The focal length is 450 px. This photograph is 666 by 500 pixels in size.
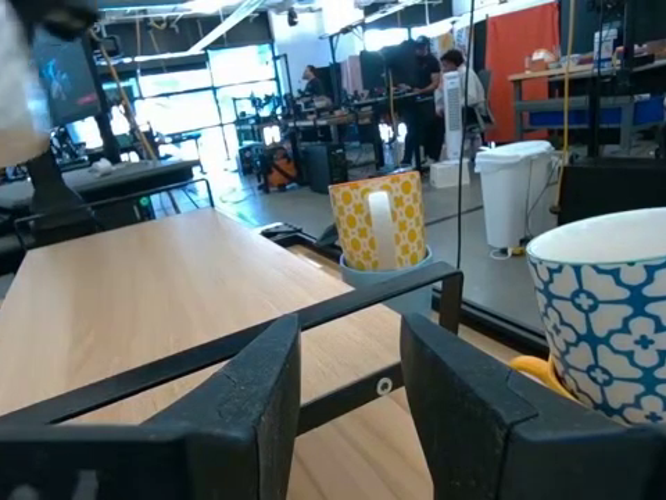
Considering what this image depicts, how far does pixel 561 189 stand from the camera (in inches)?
99.93

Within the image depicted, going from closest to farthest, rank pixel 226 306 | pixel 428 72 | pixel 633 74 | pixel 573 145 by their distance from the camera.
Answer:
pixel 226 306 → pixel 633 74 → pixel 573 145 → pixel 428 72

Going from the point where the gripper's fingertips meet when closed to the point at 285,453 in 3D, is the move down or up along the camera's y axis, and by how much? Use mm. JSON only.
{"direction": "down", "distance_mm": 19}

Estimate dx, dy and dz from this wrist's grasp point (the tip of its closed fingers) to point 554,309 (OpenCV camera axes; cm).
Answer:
(9.4, 0.8, 10.0)

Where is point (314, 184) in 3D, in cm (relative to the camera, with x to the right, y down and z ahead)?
(-22.6, -76.7, 527.0)

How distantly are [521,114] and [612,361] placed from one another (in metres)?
5.05

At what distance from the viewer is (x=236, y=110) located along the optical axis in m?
4.75

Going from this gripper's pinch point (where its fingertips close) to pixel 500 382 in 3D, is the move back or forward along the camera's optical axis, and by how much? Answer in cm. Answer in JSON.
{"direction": "back", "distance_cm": 3.8}

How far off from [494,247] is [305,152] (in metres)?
2.70

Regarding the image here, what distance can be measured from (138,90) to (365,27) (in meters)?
2.39

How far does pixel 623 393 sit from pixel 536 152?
123.23 inches

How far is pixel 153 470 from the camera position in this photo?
0.115ft

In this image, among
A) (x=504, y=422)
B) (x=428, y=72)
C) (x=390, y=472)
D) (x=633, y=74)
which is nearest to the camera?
(x=504, y=422)

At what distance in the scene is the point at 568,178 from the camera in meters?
2.49

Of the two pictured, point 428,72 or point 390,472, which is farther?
point 428,72

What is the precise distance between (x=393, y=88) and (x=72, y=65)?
3.91 m

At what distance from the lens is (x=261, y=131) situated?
192.84 inches

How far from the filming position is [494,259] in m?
2.92

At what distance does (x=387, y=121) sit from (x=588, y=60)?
205.0 centimetres

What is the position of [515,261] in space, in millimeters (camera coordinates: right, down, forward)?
(1120, 72, 2830)

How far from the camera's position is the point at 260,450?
0.06m

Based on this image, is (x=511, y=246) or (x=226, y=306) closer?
(x=226, y=306)

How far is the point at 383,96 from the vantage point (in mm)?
4655

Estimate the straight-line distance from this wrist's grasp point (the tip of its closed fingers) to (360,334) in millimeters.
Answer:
96

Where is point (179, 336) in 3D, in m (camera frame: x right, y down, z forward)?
(-0.078, 0.044, 0.227)

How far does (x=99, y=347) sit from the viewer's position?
22.8cm
